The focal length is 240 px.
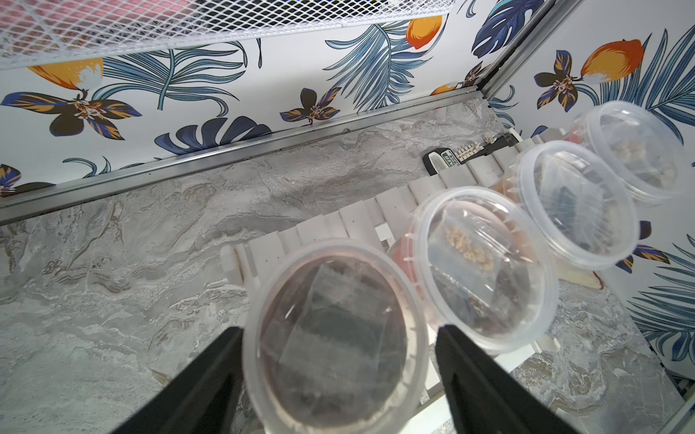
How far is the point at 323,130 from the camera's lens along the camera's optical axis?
53.4 cm

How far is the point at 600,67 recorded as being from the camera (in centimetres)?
49.3

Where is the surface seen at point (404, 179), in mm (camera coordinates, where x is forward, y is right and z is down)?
(523, 134, -49)

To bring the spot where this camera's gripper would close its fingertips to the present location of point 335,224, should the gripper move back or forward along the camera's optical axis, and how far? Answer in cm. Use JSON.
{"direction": "forward", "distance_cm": 7.7}

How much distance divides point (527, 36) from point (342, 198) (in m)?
0.586

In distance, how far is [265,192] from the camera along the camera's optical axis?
1.506ft

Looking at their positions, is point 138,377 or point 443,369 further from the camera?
point 138,377

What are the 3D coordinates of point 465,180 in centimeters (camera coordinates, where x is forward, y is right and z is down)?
(20.6, 10.4, -1.8)

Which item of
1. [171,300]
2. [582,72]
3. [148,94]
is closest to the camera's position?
[148,94]

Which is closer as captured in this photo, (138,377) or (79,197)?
(138,377)

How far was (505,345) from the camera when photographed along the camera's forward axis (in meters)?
0.097

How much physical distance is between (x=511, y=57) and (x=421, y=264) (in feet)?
2.502

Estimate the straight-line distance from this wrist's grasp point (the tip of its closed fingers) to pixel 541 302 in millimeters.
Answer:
88

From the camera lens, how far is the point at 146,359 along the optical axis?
34.3 centimetres

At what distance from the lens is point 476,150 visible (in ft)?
1.903

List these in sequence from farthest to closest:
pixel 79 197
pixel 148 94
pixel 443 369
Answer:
pixel 79 197
pixel 148 94
pixel 443 369

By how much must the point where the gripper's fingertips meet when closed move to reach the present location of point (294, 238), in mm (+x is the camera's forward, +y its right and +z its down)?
(69, -32, -29)

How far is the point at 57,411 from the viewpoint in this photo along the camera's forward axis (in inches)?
12.17

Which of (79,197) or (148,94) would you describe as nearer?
(148,94)

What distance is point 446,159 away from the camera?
21.80 inches

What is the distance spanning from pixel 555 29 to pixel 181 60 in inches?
29.40

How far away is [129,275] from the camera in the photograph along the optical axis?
14.73 inches

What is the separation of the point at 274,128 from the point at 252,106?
74mm

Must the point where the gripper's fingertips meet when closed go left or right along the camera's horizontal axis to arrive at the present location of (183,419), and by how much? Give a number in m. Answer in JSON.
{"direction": "left", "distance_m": 0.041}

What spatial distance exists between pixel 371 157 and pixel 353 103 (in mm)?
124

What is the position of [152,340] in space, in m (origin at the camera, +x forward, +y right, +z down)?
(0.351, -0.275, 0.187)

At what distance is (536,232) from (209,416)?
0.152m
